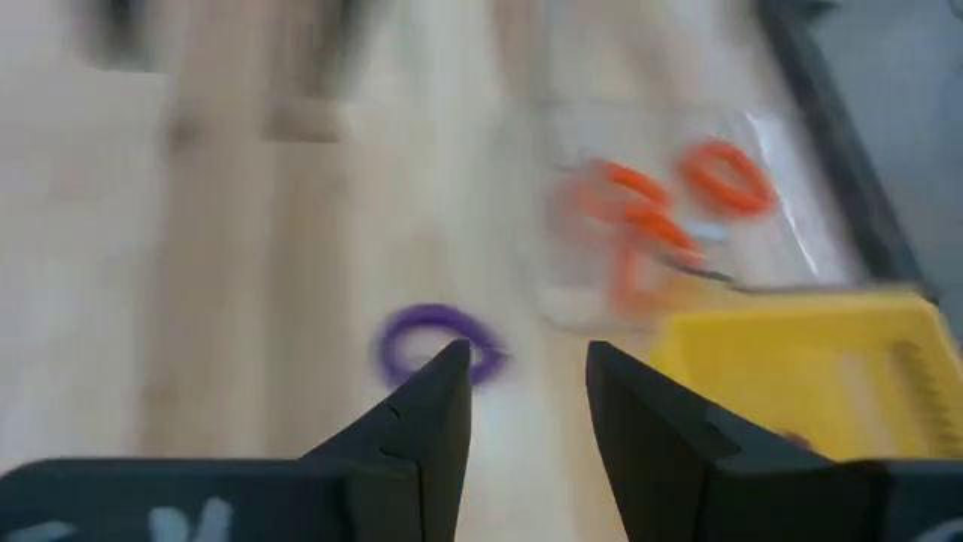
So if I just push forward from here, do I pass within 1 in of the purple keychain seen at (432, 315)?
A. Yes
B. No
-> B.
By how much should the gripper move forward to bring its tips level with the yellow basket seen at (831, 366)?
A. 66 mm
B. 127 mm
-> B.
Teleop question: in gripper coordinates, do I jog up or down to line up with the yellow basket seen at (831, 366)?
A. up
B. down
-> B.
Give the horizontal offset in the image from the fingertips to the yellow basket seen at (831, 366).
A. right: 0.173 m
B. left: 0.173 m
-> A.
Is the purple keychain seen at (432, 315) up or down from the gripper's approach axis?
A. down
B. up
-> A.
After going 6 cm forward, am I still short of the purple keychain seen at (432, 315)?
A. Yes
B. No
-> A.
